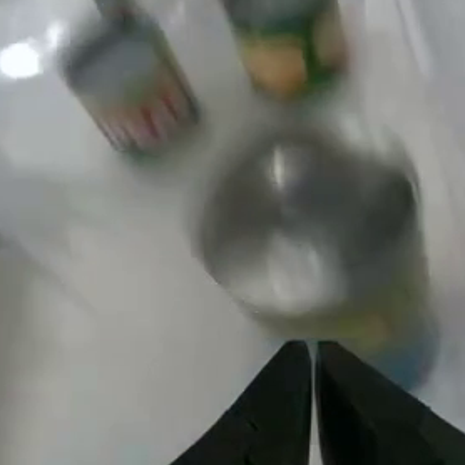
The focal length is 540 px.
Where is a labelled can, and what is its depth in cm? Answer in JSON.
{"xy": [126, 81], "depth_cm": 28.5}
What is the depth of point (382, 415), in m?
0.07
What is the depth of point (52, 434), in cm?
25.0
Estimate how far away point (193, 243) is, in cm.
28.3
